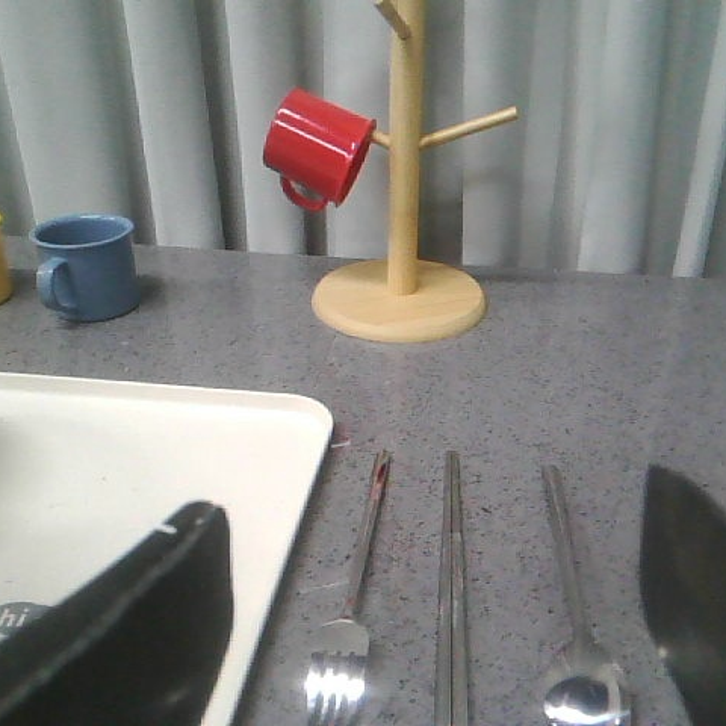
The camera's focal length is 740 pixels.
- How far up or down in the gripper frame must the TCP shift to be aligned with the spoon in cm? A rough figure will do. Answer in a sentence.
- The vertical component of the spoon's offset from the gripper axis, in the wrist image, is 18 centimetres down.
- How far up or down in the gripper frame must the TCP shift to be aligned with the silver fork in cm? A rough figure will do. Answer in a sentence.
- The vertical component of the silver fork's offset from the gripper axis, in the wrist image, is 17 centimetres down.
- In this picture, the spoon is left of the gripper or right? Answer in a sentence.
- To reach the spoon, the hand has to go right.
- In the direction the gripper is pointing, how far off is the silver fork in cm? A rough figure will do. Answer in a sentence.
- Ignoring sideways offset, the silver fork is ahead of the fingertips along the tool axis by 14 centimetres.
- Would you say the silver fork is left or right of the gripper? Answer in a sentence.
- The lateral correction needed for the silver fork is to the left.
- What's the depth to the spoon in cm? A rough figure will do. Answer in a sentence.
- From where the picture was taken, the spoon is about 31 centimetres away.
